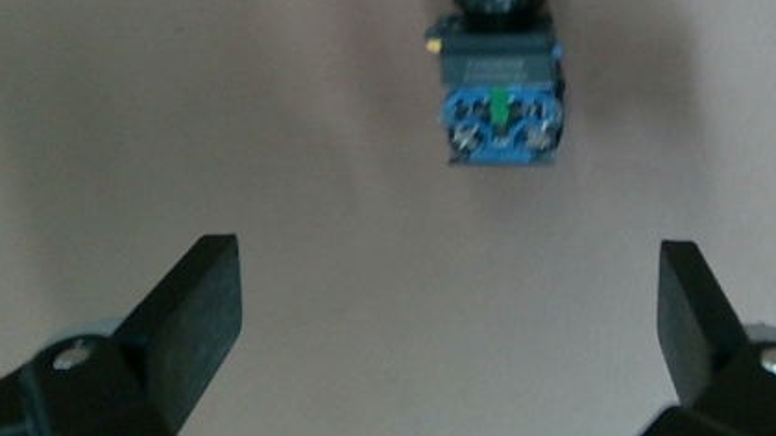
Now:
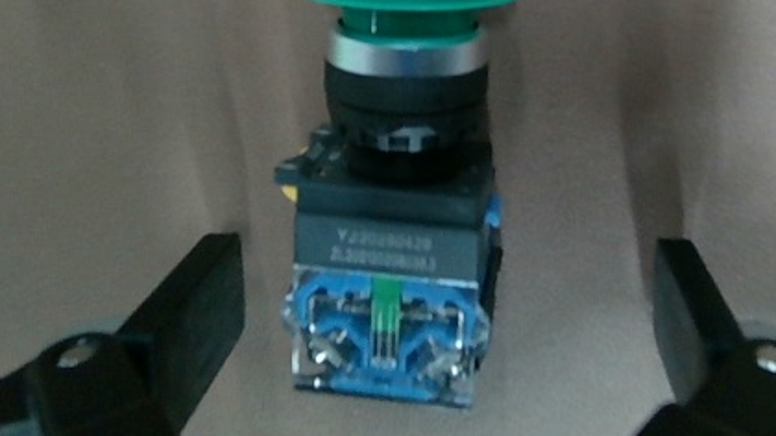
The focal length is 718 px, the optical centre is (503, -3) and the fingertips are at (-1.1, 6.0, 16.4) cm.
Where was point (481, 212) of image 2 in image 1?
[550, 44]
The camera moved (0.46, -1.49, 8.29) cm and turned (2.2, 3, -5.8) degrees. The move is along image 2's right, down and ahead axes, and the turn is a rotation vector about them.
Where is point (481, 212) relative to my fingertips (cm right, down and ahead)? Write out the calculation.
Match in image 1: (550, 44)
Lens distortion: small
Without the rotation = (550, 44) rotated by (-2.2, -3, 5.8) degrees = (506, 74)
Disparity in y = 74 - 212 = -138 px
Pixels from centre = 74 - (-3) = 77 px
Depth = (focal length * move down - pixels from centre * move ahead) / disparity = (718 * (-1.49) - 77 * 8.29) / (-138) = (-1069.82 - 638.33) / (-138) = -1708.15 / (-138) = 12.4 cm
Right of the camera = (x - centre x) * depth / focal length = (481 - 503) * 12.4 / 718 = -0.4 cm
Down from the camera = (y - centre y) * depth / focal length = (212 - (-3)) * 12.4 / 718 = 3.7 cm
Offset = (right, down, depth) - fingertips = (-0.4, 3.7, 12.4) - (-1.1, 6.0, 16.4) = (0.7, -2.3, -4.0) cm
Between the fingers? no
